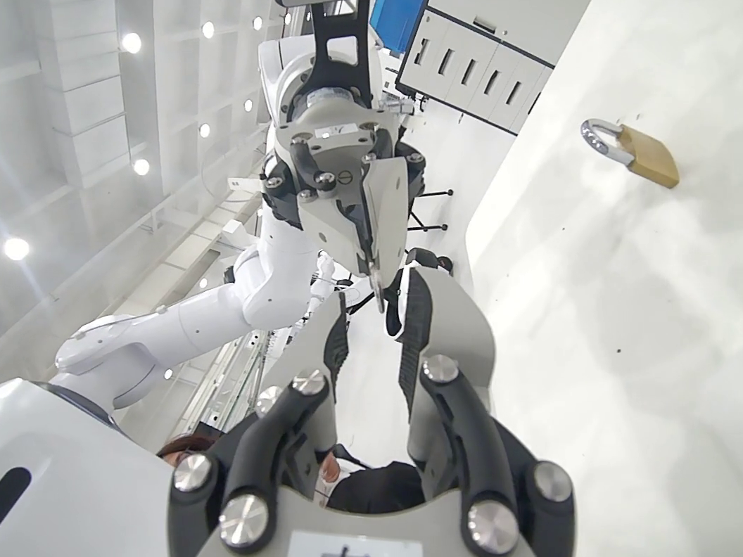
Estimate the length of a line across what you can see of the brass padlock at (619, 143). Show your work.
Real size ~ 6.6 cm
Edges: (581, 124), (678, 173)
Size in the image = sqrt((678 - 581)**2 + (173 - 124)**2) = 109 px
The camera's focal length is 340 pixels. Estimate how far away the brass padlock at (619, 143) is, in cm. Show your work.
Depth = focal length * real size / size in the image = 340 * 6.6 / 109 = 20.6 cm
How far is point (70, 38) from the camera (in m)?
2.849
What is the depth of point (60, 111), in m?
3.102
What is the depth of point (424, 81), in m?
1.954
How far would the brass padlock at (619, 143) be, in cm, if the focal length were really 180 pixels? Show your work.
Depth = focal length * real size / size in the image = 180 * 6.6 / 109 = 10.9 cm
